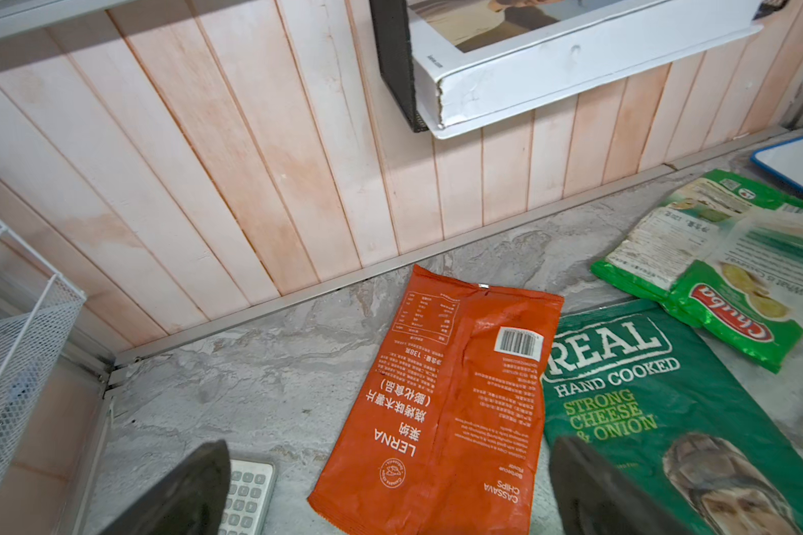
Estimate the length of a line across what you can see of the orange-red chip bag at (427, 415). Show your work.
Physical size ≈ 19.0 cm
Endpoints: (356, 401), (540, 439)
Size in the image = sqrt((540 - 356)^2 + (439 - 401)^2) = 188 px
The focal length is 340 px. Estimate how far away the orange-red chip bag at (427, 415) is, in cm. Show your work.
Depth = focal length * physical size / size in the image = 340 * 19.0 / 188 = 34.4 cm
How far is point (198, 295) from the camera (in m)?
0.497
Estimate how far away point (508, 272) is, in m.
0.458
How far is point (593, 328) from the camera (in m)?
0.379
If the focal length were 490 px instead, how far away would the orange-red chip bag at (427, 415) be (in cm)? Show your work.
Depth = focal length * physical size / size in the image = 490 * 19.0 / 188 = 49.5 cm
